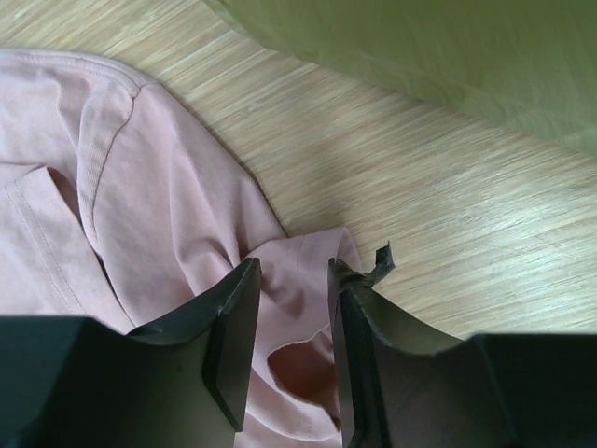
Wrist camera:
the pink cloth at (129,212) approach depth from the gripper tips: 0.047 m
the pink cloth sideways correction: Left 0.089 m
